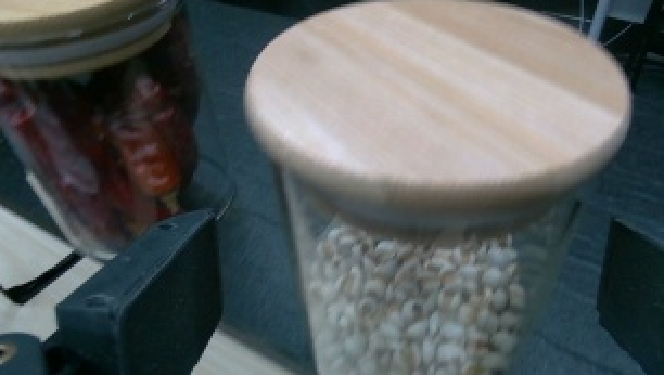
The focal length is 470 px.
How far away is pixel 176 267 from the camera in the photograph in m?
0.078

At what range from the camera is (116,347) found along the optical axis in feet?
0.207

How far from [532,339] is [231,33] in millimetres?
258

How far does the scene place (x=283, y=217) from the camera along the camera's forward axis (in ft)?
0.592

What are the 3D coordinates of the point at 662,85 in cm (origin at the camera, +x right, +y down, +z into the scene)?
(125.9, -38.9, 170.9)

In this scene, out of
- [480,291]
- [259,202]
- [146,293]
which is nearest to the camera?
[146,293]

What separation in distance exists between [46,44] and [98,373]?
0.087m

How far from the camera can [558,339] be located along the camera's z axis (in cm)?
13.3

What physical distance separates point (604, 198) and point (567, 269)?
0.140 feet

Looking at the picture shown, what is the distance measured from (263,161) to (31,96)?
93mm

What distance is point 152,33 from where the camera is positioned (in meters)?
0.134

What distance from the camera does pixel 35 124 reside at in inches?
5.34

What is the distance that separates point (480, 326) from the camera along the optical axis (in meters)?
0.100

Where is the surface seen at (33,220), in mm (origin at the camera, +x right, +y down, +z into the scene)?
(-121, 14, 200)

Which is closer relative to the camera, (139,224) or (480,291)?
(480,291)

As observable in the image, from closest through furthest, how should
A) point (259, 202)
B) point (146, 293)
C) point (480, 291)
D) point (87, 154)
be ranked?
point (146, 293) → point (480, 291) → point (87, 154) → point (259, 202)

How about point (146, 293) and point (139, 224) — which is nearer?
point (146, 293)

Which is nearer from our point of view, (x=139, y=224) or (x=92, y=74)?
(x=92, y=74)

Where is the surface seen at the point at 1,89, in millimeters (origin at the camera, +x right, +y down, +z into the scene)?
(-86, -25, 130)

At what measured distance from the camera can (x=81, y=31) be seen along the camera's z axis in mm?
118

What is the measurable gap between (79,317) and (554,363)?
120mm

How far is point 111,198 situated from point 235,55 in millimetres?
154

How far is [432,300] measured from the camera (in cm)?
9.5
